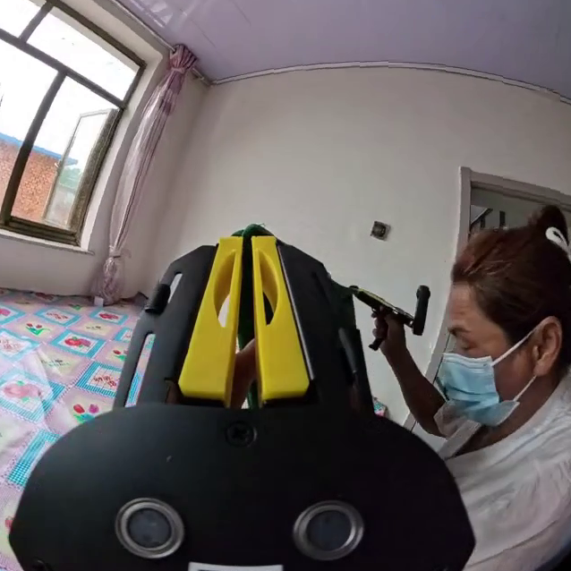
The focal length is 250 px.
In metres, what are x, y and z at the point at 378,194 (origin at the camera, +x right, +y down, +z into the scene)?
(0.803, -0.737, 1.961)

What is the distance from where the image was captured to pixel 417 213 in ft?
6.07

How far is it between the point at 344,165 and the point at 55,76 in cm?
302.9

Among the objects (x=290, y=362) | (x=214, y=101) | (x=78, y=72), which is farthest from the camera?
(x=214, y=101)

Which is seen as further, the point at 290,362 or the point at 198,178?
the point at 198,178

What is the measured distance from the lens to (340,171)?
2056 millimetres

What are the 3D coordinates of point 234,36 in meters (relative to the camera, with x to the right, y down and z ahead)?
(-0.451, -2.533, 1.694)

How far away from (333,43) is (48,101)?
2917 mm

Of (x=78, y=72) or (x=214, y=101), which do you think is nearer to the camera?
(x=78, y=72)

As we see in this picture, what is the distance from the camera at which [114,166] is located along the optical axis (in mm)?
2081

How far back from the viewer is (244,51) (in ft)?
6.34

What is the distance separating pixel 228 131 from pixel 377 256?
211.7cm

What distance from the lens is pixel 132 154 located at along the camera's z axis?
2.13 meters

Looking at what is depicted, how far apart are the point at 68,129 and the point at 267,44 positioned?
2326 mm

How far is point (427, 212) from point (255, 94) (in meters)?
2.25

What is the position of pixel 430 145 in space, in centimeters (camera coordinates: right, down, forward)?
(128.7, -112.3, 174.3)

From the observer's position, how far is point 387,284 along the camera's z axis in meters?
1.97

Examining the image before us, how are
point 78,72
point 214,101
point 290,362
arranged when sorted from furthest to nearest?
point 214,101 → point 78,72 → point 290,362

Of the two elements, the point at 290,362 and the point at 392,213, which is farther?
the point at 392,213

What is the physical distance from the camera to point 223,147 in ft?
8.14

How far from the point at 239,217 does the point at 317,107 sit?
4.558 feet

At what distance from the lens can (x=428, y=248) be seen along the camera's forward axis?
184.4 centimetres

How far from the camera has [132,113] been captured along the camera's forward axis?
77.38 inches
